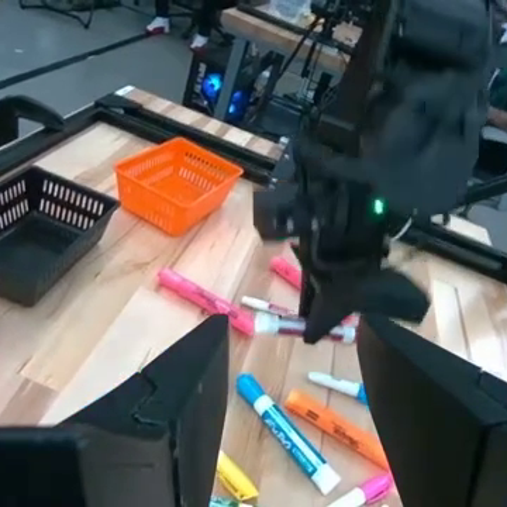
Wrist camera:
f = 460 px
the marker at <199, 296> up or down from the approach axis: down
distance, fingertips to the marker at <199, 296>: 38.0 cm
